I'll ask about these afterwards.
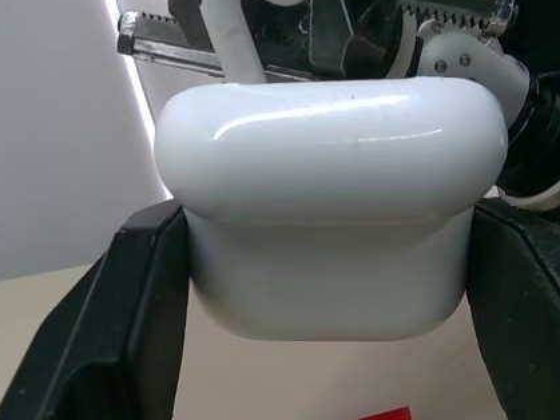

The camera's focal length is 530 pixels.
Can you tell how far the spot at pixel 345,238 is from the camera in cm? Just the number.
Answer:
8.6
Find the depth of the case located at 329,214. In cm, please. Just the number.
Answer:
7.8
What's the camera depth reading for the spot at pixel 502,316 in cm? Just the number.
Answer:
8.0
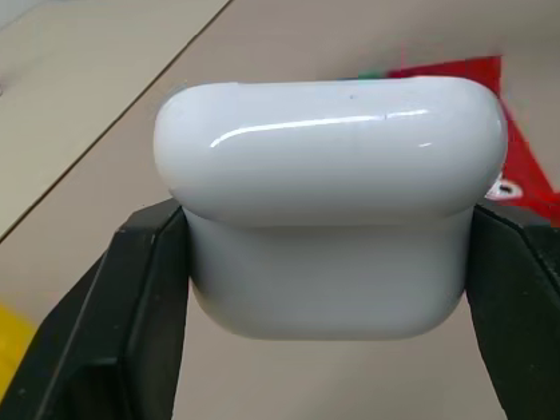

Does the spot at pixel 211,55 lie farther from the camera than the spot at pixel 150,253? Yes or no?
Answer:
yes
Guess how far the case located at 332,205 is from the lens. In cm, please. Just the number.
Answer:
7.8
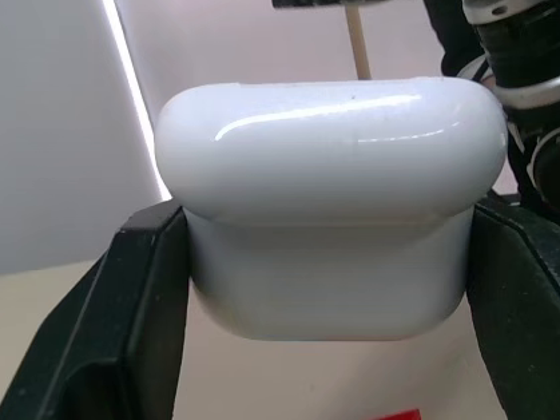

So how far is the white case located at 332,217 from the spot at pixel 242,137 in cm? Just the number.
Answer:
1.8
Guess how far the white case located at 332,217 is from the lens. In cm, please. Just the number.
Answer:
8.0
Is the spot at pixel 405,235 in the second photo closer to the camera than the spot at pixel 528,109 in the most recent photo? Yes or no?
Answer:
yes
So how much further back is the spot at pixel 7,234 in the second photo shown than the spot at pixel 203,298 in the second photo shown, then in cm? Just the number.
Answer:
23.3
